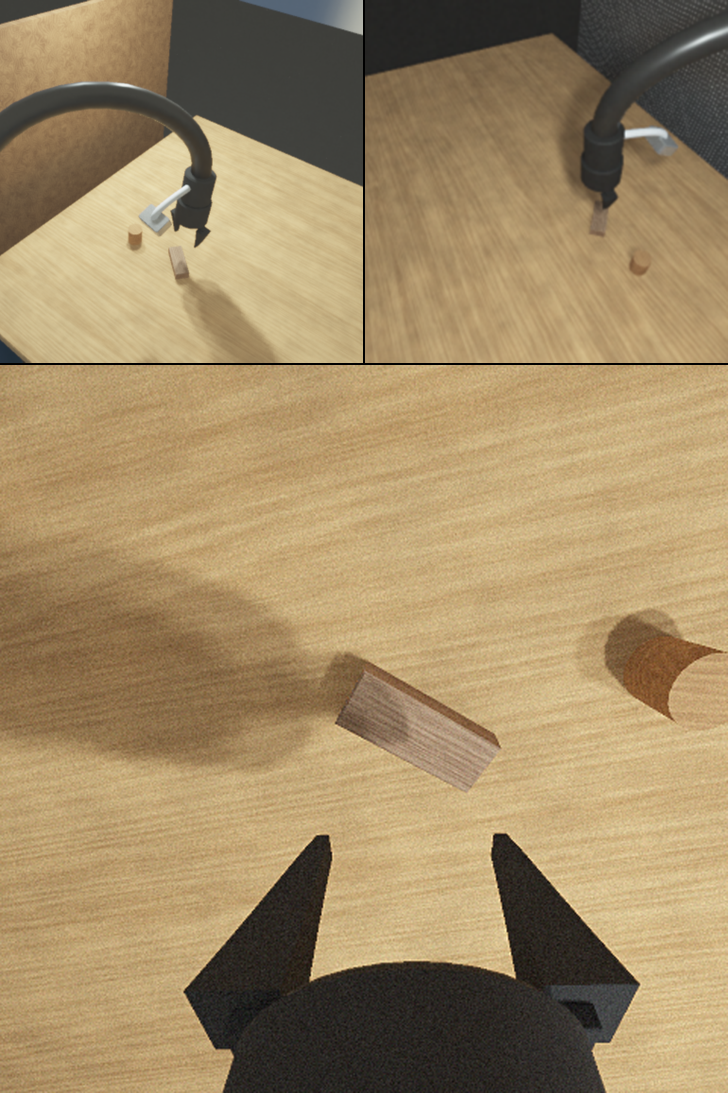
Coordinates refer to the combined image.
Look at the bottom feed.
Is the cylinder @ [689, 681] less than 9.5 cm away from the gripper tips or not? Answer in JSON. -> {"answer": false}
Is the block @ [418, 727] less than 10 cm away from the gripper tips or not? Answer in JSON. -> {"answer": true}
